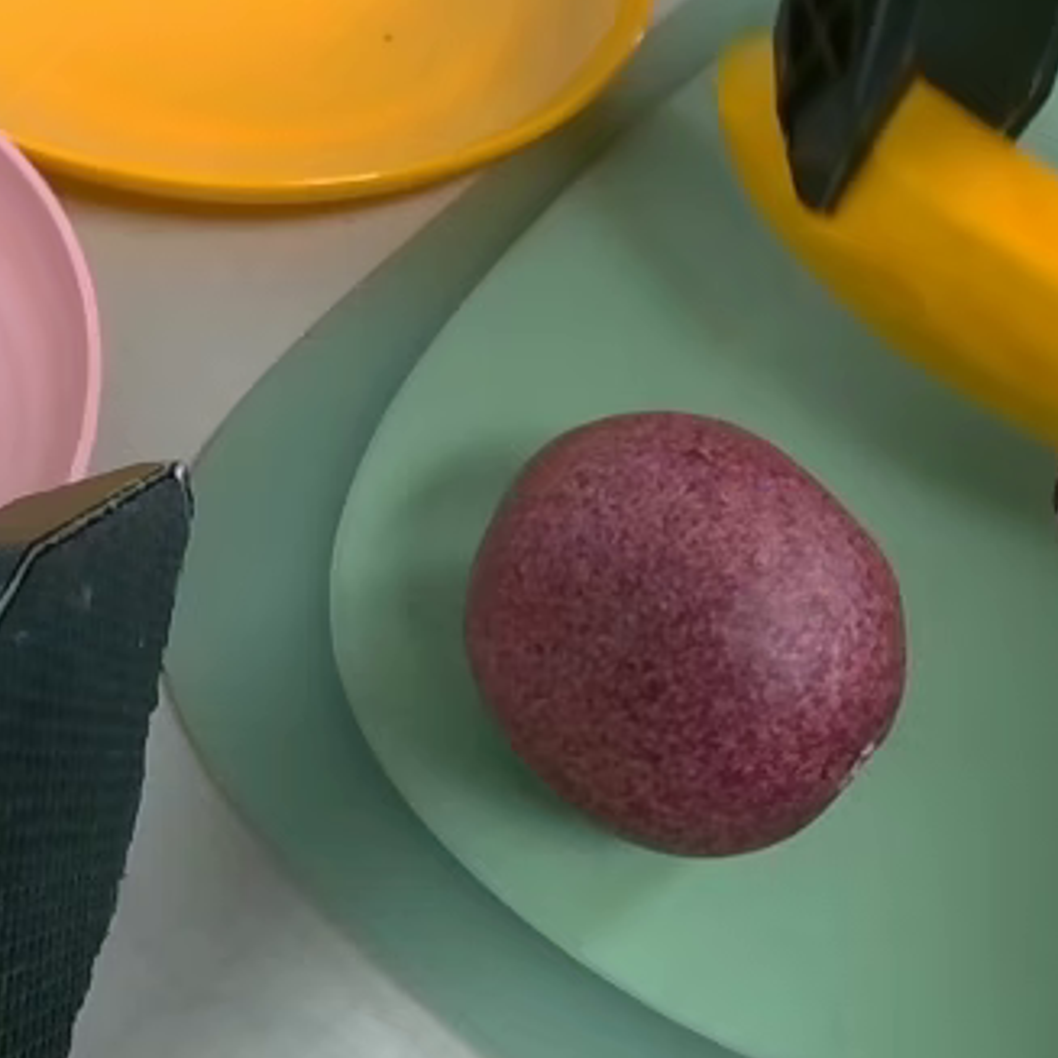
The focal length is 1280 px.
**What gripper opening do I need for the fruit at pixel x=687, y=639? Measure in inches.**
The fruit at pixel x=687, y=639: about 2.2 inches.

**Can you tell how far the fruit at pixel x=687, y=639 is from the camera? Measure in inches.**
About 6.0 inches from the camera.

